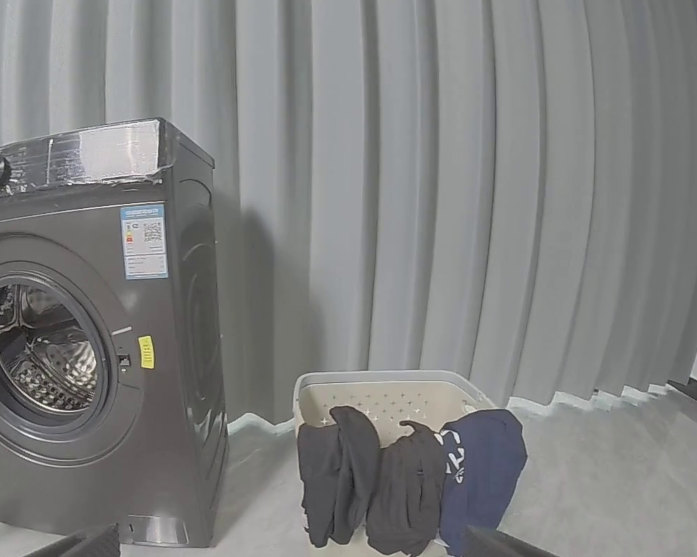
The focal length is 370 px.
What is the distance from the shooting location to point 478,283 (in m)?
1.216

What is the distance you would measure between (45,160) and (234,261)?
0.656m

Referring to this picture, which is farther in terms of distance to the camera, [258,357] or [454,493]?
[258,357]

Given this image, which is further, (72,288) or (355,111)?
(355,111)

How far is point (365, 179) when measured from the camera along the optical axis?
1.079 metres

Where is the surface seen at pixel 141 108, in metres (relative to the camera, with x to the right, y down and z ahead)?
(-0.559, -0.505, 0.912)

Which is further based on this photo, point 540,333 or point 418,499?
point 540,333

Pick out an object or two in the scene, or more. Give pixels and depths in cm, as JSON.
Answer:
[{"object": "basket", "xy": [389, 381], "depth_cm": 82.6}]

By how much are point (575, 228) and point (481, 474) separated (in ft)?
3.416

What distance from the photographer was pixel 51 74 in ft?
2.806

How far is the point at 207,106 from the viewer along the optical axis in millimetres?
951

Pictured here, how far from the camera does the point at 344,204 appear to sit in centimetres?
110.3

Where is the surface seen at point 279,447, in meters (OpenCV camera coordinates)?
(-0.207, 0.526, 1.055)

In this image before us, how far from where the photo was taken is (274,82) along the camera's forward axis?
980 mm

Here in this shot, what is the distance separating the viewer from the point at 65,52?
82.7 centimetres

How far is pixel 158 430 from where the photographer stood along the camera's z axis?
55.1cm

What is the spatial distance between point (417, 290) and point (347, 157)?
45.4 cm

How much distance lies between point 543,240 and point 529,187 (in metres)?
0.223
